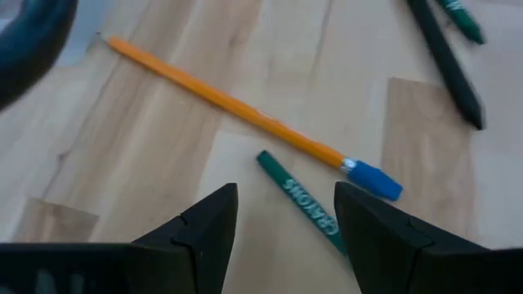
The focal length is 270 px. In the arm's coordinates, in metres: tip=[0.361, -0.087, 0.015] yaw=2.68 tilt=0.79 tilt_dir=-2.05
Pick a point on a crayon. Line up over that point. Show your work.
Crayon: pixel (301, 202)
Going straight down, the gripper lands at: (283, 207)
Gap right in the picture ≈ 0.008 m
Gap up in the picture ≈ 0.001 m
Picture right, in the arm's axes = (cos(yaw), sin(yaw)) = (cos(2.68), sin(2.68)) = (-0.895, 0.445)
Picture up, in the arm's axes = (-sin(yaw), cos(yaw)) = (-0.445, -0.895)
Move = gap right × picture right + gap up × picture up = 0.008 × (-0.895, 0.445) + 0.001 × (-0.445, -0.895) = (-0.008, 0.003) m
New position = tip + move = (0.361, -0.087) + (-0.008, 0.003) = (0.353, -0.084) m
Length of the move = √((-0.008)² + 0.003²) = 0.009 m
Lined up already (within 0.02 m)? 0.009 < 0.02, so yes
